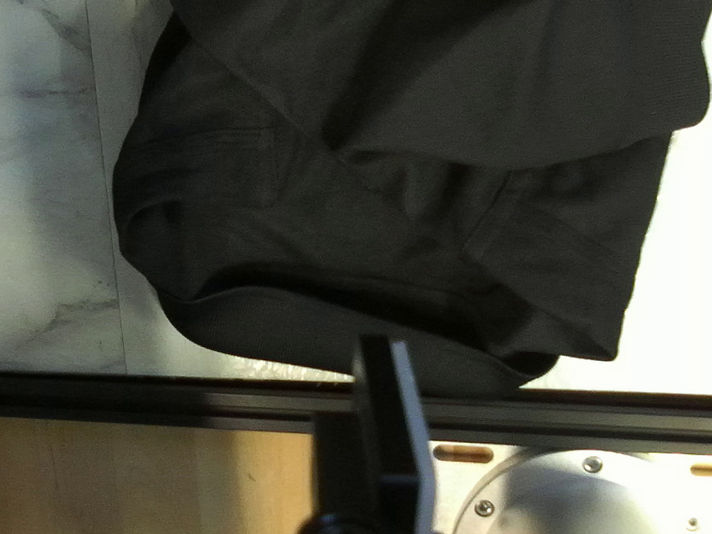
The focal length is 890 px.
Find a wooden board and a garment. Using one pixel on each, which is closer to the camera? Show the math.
Wooden board: pixel (82, 519), depth ≈ 50.6 cm
Garment: pixel (426, 79), depth ≈ 33.3 cm
Comparison: 33.3 < 50.6
Answer: garment
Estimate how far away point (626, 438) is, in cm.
41.9
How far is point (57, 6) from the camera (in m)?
0.39
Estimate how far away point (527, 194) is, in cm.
35.3
